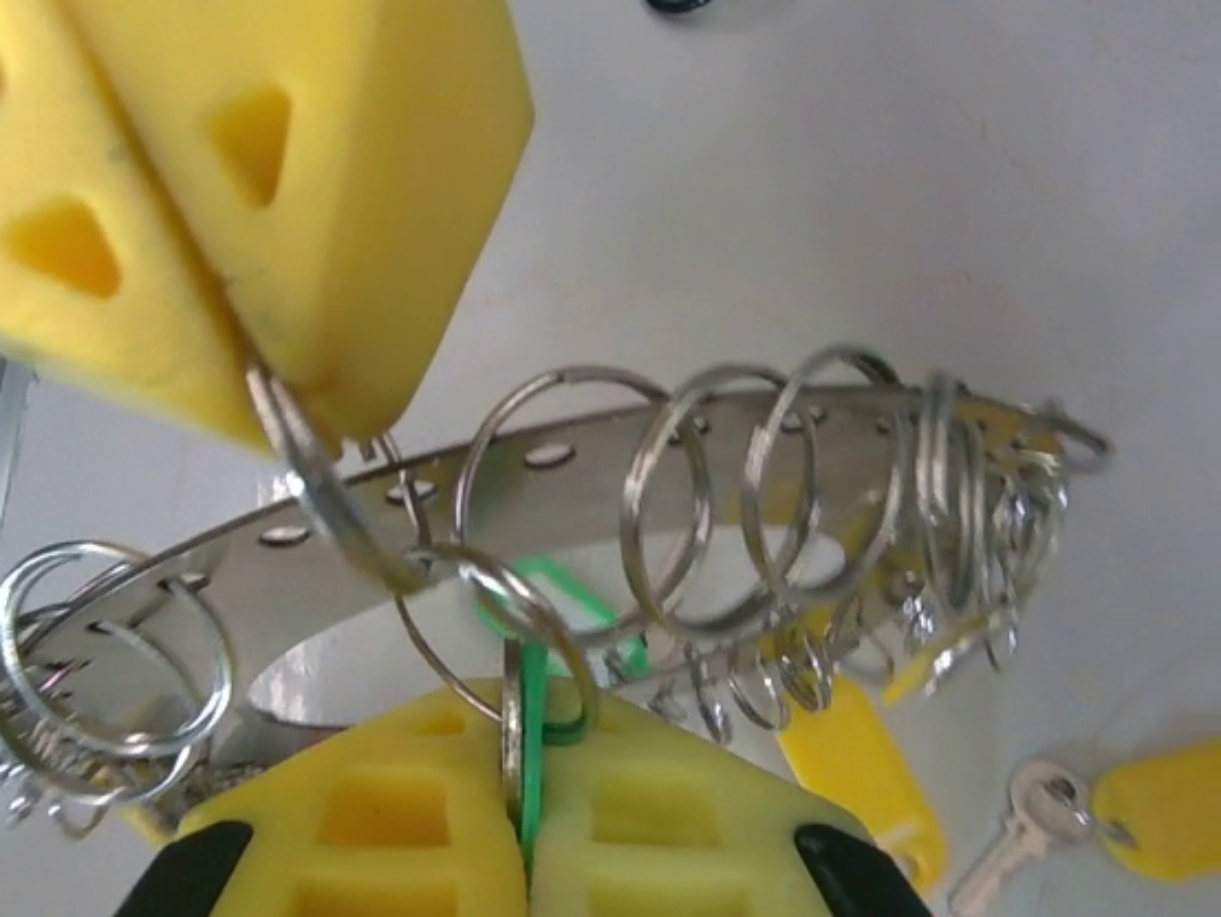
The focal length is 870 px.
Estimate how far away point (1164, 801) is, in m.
0.176
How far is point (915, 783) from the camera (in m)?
0.187
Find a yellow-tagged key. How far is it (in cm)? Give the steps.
Pixel: (1160, 799)
Edges: (1157, 757), (1157, 878)
Size in the image = 878 - 757 = 121 px
Actual size ≈ 2.3 cm
Depth = focal length · actual size / size in the image = 870 · 2.3 / 121 = 16.5 cm
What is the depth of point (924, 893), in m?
0.179
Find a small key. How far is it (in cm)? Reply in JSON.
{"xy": [1047, 794], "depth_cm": 18.3}
